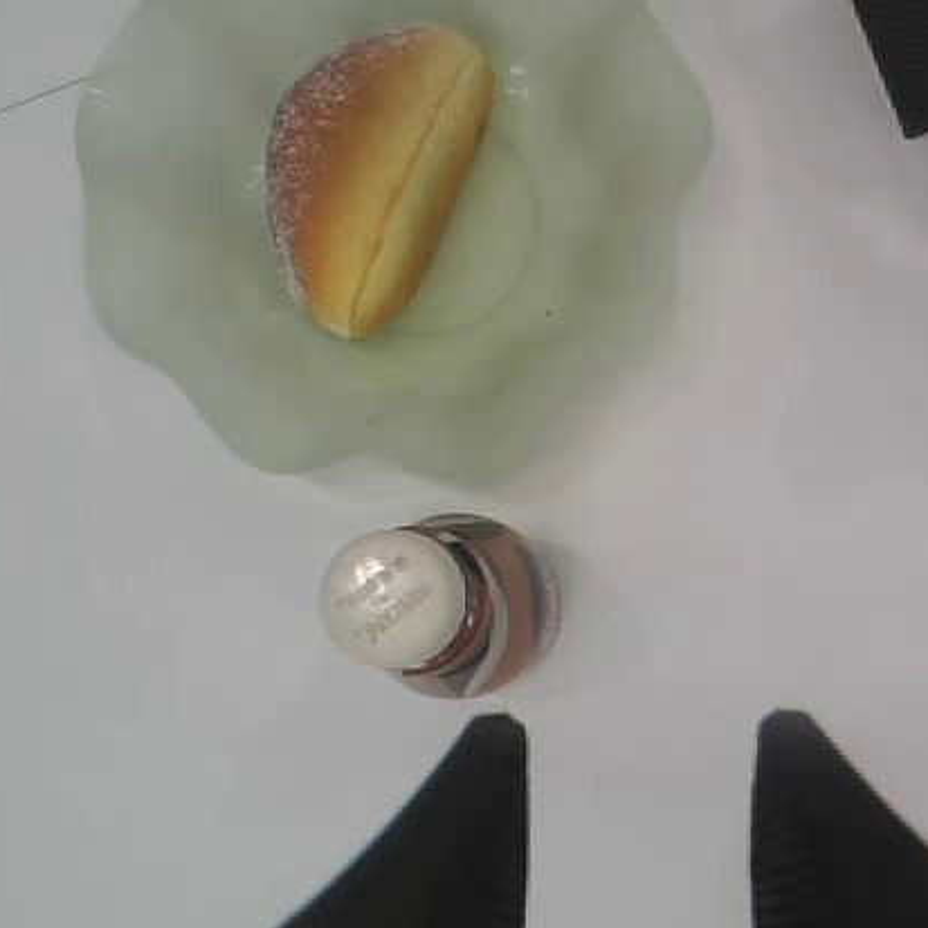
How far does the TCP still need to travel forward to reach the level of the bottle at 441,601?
12.7 cm
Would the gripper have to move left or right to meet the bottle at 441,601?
left
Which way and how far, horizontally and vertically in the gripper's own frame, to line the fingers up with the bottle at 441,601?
left 4.4 cm; down 3.9 cm
